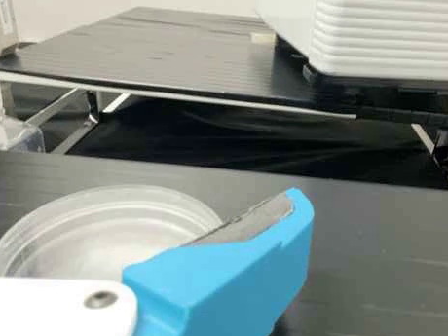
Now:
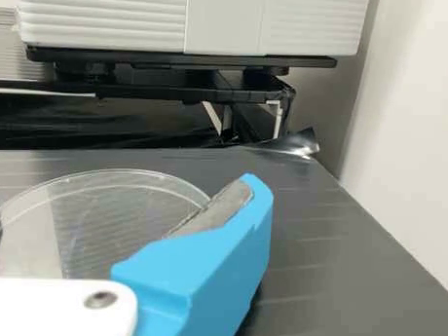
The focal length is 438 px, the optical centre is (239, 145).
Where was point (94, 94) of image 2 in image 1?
[355, 116]
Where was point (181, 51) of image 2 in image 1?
out of view
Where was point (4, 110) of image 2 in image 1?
[222, 108]
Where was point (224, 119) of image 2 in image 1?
[440, 136]
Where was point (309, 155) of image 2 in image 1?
out of view
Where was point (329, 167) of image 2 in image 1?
out of view
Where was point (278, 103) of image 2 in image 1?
out of view
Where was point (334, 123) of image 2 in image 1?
out of view
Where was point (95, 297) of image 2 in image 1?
on the gripper
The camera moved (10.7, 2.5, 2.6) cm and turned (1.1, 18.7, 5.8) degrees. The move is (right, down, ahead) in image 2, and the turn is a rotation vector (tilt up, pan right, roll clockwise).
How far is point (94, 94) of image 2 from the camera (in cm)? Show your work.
Match in image 1: (355, 116)
Lens distortion: small
Corrected for the turn = (355, 116) rotated by (-1.1, -18.7, -5.8) degrees = (207, 121)
Disparity in x = 207 - 94 = 113 px
Pixels from centre = 207 - 239 = -32 px
Depth = (focal length * move right - pixels from centre * move ahead) / disparity = (438 * 10.7 - (-32) * 2.6) / 113 = (4686.6 - (-83.2)) / 113 = 4769.8 / 113 = 42.2 cm
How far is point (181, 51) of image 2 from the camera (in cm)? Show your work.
Match in image 1: out of view, so can't triangulate
Estimated depth ~ 39.5 cm
